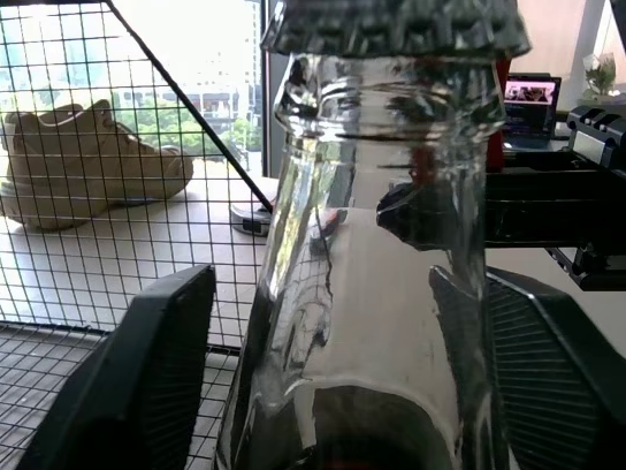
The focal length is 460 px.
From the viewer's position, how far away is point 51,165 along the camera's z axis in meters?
0.453

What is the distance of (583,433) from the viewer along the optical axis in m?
0.062

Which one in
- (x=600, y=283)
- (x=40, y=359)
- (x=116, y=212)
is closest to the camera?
(x=600, y=283)

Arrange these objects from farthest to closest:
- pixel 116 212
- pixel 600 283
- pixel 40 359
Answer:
pixel 116 212, pixel 40 359, pixel 600 283

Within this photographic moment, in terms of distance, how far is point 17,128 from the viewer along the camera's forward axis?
43.6cm

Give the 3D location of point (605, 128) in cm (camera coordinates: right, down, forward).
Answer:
(8.2, -3.0, 13.0)

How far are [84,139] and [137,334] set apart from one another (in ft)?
1.562

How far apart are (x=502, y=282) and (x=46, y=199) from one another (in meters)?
0.483

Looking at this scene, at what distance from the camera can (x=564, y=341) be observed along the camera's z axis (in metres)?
0.068

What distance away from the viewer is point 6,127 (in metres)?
0.440

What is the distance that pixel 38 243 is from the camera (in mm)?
443

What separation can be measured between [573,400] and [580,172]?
91mm

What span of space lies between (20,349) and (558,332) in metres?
0.305

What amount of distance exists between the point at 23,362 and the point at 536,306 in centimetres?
28.6

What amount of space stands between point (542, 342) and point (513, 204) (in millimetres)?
72

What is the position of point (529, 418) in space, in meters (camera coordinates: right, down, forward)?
(0.034, 0.029, 0.071)

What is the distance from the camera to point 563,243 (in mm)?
136

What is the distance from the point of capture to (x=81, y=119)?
47.1 cm

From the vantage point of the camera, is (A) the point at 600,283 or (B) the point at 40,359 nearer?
(A) the point at 600,283

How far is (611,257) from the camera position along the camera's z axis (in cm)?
13.6

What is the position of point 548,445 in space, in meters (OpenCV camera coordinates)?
(0.035, 0.031, 0.068)

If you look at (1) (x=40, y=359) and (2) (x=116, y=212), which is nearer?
(1) (x=40, y=359)
